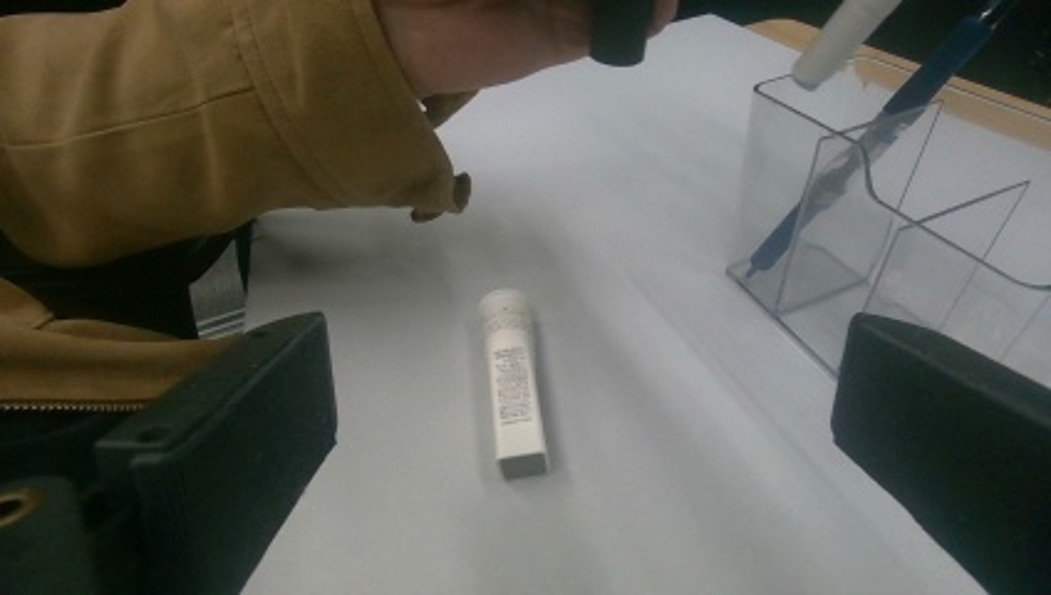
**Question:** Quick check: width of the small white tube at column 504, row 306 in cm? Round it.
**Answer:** 2cm

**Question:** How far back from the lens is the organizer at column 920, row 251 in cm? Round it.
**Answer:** 17cm

